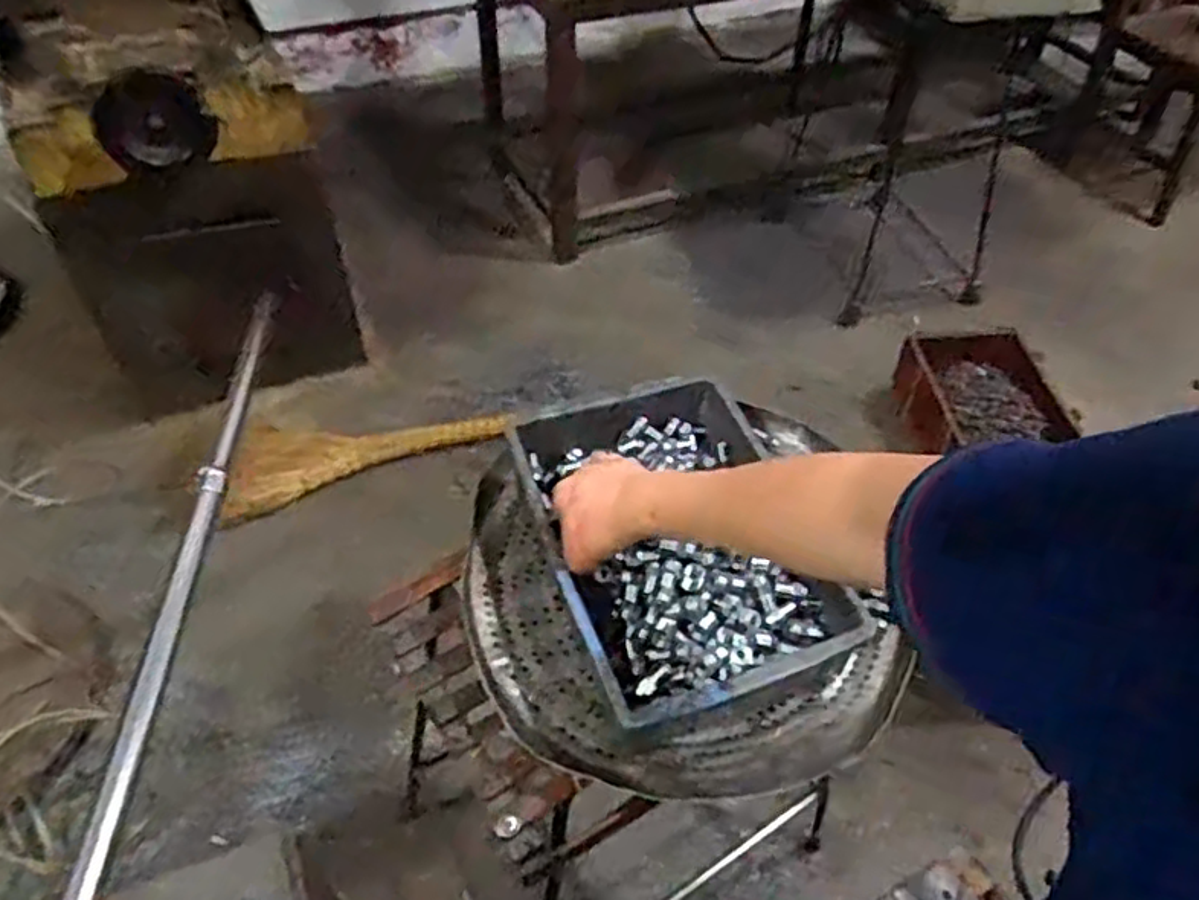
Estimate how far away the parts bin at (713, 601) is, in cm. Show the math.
Edge pixels: (617, 397), (752, 693)
True size ≈ 26.7 cm
Apparent size = √((752 - 617)² + (693 - 397)²) = 325 px
Focal length ≈ 880 px
Distance from the camera = focal length · true size / apparent size = 880 · 26.7 / 325 = 72.3 cm
